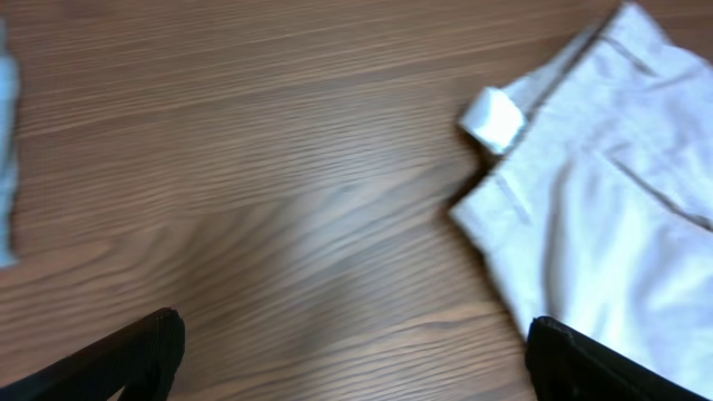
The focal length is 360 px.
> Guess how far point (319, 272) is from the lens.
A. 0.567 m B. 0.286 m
B
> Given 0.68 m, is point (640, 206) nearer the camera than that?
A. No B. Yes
B
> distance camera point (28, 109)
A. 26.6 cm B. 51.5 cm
A
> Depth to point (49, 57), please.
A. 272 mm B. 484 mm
A
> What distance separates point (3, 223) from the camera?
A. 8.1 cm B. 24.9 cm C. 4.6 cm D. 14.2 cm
B
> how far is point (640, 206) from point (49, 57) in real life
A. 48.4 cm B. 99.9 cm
A
